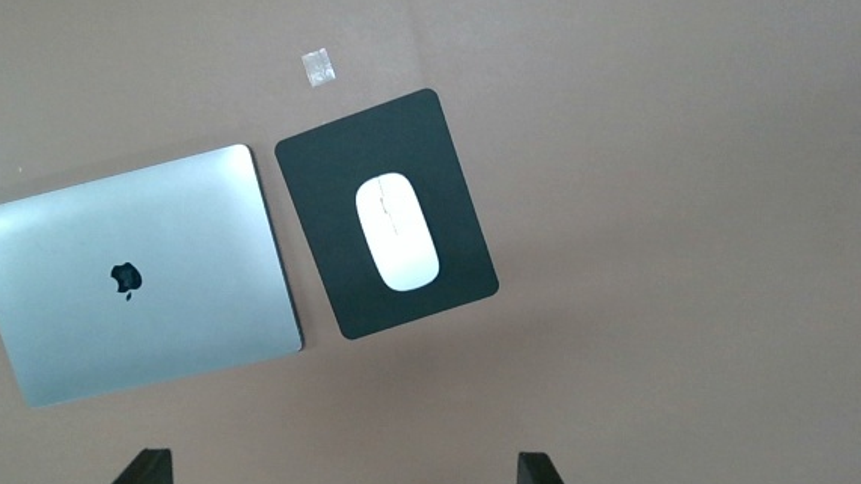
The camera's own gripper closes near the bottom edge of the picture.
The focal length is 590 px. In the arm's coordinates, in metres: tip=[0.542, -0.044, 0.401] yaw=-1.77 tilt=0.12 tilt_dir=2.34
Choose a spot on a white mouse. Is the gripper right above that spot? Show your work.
White mouse: at (389, 211)
Going straight down, the gripper lands at: (402, 229)
Gap right in the picture ≈ -0.012 m
Gap up in the picture ≈ 0.017 m
Picture right, in the arm's axes = (cos(yaw), sin(yaw)) = (cos(-1.77), sin(-1.77)) = (-0.198, -0.980)
Picture up, in the arm's axes = (-sin(yaw), cos(yaw)) = (0.980, -0.198)
Move = gap right × picture right + gap up × picture up = -0.012 × (-0.198, -0.980) + 0.017 × (0.980, -0.198) = (0.019, 0.008) m
Goal = tip + move = (0.542, -0.044) + (0.019, 0.008) = (0.561, -0.036) m
Distance to move = √(0.019² + 0.008²) = 0.021 m
Lined up (within 0.02 m)? 0.021 ≥ 0.02, so no
